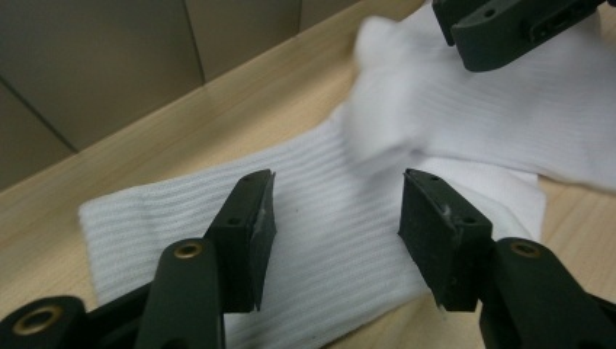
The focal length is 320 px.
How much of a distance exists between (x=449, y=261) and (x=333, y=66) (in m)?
0.119

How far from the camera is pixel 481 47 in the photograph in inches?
4.04

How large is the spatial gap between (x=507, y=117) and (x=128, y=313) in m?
0.156

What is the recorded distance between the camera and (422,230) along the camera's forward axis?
0.263 feet

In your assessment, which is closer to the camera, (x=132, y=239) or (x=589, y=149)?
(x=132, y=239)

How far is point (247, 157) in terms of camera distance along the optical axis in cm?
12.8

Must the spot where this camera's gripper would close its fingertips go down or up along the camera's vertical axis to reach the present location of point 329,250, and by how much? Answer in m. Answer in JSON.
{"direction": "down", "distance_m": 0.019}

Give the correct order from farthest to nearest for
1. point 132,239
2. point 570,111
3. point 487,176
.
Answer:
point 570,111, point 487,176, point 132,239

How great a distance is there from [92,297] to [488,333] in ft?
0.326

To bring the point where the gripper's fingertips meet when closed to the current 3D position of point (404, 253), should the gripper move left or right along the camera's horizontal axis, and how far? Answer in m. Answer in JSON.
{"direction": "right", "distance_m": 0.019}

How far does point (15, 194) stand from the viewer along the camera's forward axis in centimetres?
11.3

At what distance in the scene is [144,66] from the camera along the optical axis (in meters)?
0.116

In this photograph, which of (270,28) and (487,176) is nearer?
(487,176)

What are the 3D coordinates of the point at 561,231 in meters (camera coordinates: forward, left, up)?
(0.119, -0.096, -0.022)

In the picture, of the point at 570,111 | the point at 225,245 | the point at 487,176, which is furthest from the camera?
the point at 570,111

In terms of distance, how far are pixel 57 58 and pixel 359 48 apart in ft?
0.398

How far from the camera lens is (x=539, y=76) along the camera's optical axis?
0.149m

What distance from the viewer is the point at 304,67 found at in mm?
158

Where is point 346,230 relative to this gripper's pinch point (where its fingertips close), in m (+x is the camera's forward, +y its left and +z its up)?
(-0.003, -0.004, -0.012)

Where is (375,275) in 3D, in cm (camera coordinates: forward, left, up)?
(10.3, -2.2, -3.3)

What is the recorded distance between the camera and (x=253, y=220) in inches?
2.86

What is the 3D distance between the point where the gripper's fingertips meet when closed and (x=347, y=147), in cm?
2.5

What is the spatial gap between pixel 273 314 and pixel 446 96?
0.111m

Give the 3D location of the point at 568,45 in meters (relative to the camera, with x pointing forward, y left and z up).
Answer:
(0.155, -0.129, 0.064)

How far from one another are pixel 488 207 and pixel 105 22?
13.5 centimetres

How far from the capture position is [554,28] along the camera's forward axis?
0.097 meters

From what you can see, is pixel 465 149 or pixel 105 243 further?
pixel 465 149
